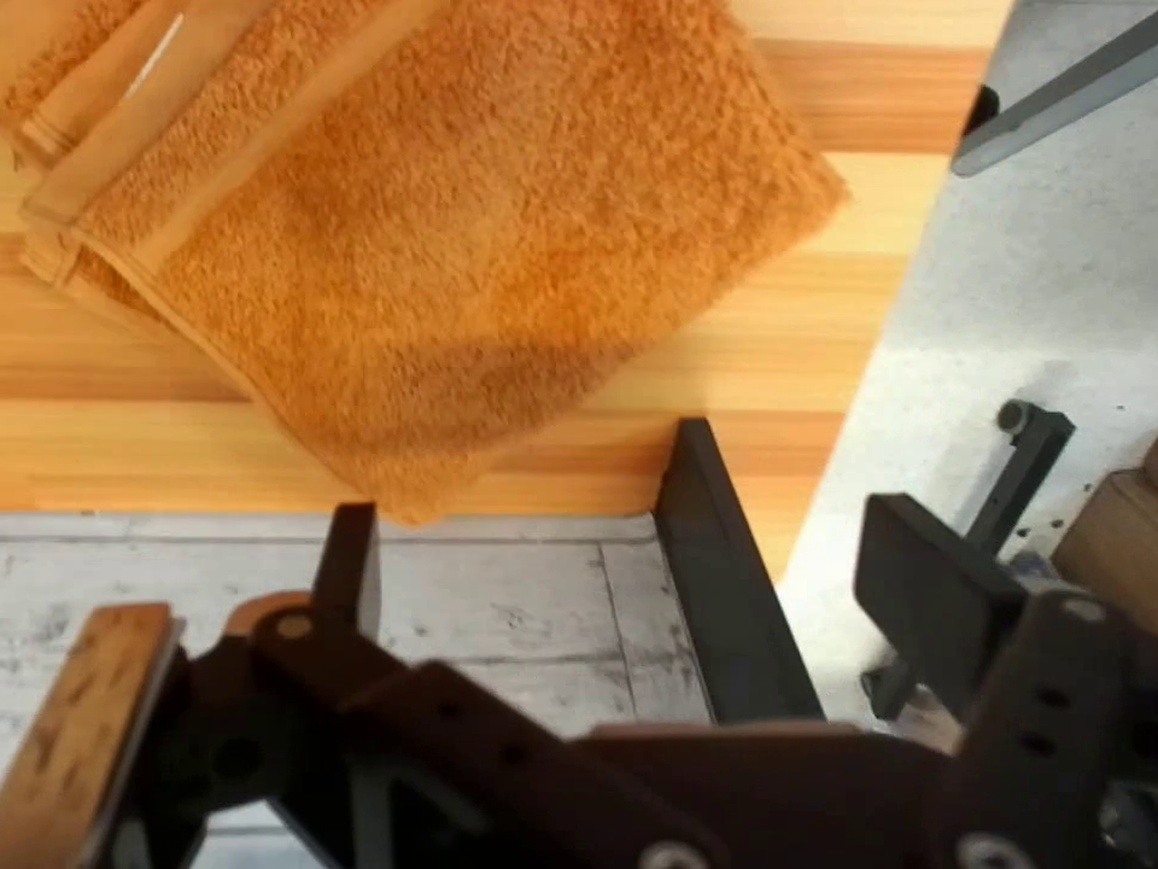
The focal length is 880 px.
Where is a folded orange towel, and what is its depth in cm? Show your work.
Pixel: (430, 241)
Edge pixels: (23, 261), (766, 261)
Size in the image = 766 - 23 = 743 px
Actual size ≈ 20.8 cm
Depth = focal length * actual size / size in the image = 880 * 20.8 / 743 = 24.6 cm
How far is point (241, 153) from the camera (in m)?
0.227
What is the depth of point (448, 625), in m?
0.278
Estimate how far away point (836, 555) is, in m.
1.120
